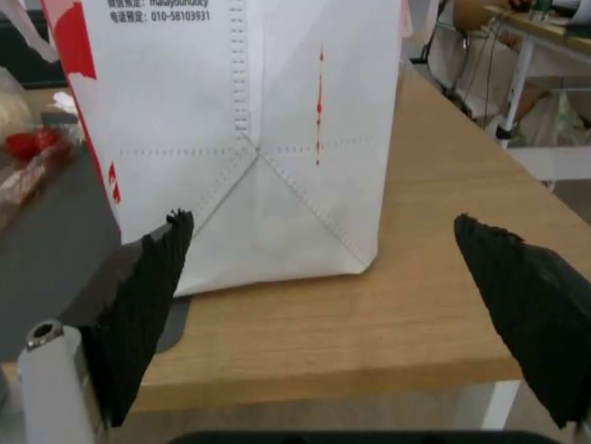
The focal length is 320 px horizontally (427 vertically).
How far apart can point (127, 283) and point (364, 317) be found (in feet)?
0.668

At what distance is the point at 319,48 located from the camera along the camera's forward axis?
0.200m

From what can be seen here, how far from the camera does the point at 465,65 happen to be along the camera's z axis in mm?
1788

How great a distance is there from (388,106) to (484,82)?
174.0 cm

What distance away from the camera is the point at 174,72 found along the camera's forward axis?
195 millimetres

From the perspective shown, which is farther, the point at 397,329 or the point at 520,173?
the point at 520,173

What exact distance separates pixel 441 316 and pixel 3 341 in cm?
33.3

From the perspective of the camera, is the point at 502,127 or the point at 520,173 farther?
the point at 502,127

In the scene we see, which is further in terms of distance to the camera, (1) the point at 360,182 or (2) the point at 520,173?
(2) the point at 520,173

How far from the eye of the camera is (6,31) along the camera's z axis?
0.598 metres

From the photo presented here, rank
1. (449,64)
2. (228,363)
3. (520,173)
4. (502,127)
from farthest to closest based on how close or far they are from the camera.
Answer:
(449,64)
(502,127)
(520,173)
(228,363)

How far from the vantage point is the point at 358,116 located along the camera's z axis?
0.222 meters

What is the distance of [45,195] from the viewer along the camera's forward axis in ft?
1.163

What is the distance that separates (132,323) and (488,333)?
0.253 metres

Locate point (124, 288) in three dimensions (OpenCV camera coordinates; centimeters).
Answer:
(-4.3, 1.3, 8.0)

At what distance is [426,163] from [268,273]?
0.270 meters

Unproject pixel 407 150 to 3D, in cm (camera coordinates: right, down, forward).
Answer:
(15.8, -7.6, 44.9)

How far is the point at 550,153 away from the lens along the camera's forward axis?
4.676 feet

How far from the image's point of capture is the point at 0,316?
0.248 metres

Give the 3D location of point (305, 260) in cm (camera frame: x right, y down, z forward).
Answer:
(0.9, 2.4, 26.3)

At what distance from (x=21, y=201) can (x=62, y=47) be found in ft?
0.705

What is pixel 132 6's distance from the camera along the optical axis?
7.17 inches

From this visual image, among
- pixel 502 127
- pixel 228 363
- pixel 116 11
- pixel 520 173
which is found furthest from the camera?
pixel 502 127
